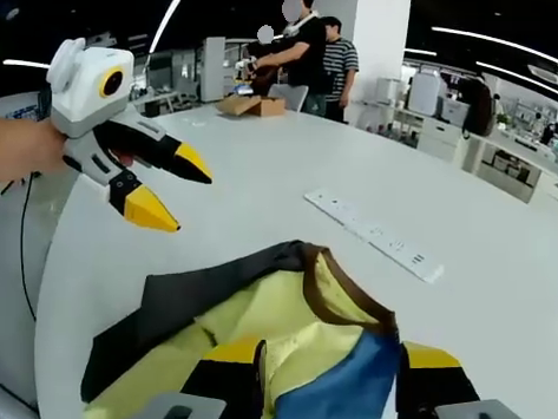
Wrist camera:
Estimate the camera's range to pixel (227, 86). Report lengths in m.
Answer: 5.343
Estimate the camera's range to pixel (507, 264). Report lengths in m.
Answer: 0.299
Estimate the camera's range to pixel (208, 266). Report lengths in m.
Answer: 0.344
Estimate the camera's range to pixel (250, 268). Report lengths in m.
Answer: 0.305
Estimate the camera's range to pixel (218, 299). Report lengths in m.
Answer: 0.262
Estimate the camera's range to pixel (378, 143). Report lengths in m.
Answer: 0.879
